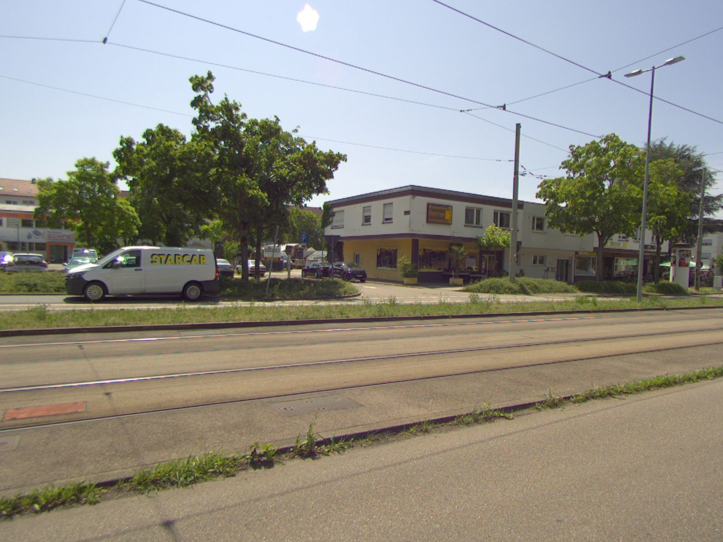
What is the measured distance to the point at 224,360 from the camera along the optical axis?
723cm

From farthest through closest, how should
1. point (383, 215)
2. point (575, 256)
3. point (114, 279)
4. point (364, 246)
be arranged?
1. point (575, 256)
2. point (364, 246)
3. point (383, 215)
4. point (114, 279)

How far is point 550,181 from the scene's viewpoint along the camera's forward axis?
37.7 meters

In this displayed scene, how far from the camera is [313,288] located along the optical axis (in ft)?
69.8

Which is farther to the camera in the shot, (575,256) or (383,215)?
(575,256)

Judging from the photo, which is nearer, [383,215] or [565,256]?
[383,215]

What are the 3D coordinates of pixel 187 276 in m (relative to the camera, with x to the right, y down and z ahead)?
(-6.44, 0.20, 17.50)

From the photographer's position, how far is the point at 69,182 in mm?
37674

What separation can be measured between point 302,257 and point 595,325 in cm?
5793

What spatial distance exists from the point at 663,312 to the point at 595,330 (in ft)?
23.9

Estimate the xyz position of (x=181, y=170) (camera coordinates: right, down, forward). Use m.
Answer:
(-7.55, -4.07, 19.86)

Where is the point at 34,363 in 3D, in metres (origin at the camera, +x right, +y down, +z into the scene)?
(-4.69, 1.28, 6.76)

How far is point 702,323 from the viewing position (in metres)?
14.3

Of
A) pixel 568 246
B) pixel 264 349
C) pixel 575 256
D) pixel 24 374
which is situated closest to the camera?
pixel 24 374

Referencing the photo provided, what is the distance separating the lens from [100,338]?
342 inches

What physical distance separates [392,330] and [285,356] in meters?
3.67

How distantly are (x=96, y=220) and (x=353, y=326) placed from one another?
35.1 m

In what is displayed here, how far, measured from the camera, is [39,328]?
8812 millimetres

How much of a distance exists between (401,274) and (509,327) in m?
22.3

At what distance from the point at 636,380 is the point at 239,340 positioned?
664 centimetres

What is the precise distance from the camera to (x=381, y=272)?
135 feet

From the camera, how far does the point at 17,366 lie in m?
6.56

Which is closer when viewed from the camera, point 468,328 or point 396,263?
point 468,328
